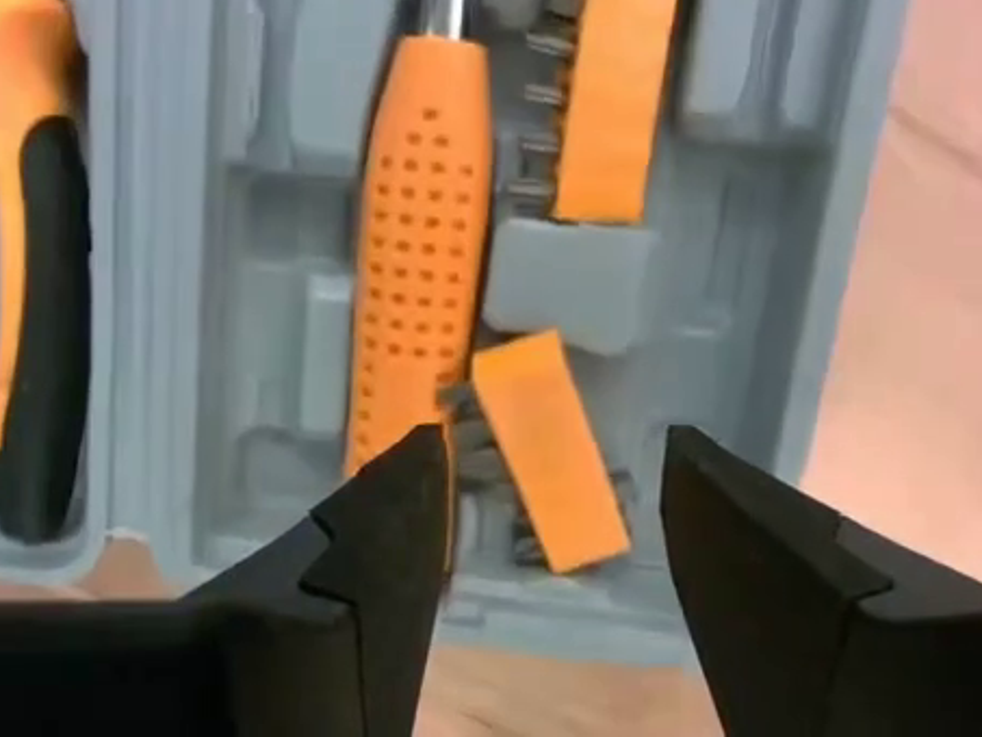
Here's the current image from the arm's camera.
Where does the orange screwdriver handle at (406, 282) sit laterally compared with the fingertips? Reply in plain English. From here, 2.9cm left.
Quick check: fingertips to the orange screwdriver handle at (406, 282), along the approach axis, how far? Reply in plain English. 2.9cm or so.
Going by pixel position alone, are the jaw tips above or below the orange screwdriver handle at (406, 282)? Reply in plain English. The jaw tips appear below the orange screwdriver handle at (406, 282) in the shot.
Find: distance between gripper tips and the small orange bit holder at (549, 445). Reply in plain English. 2.5cm from the fingertips.
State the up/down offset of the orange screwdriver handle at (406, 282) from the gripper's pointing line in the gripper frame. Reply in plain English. Offset is 2.1cm up.
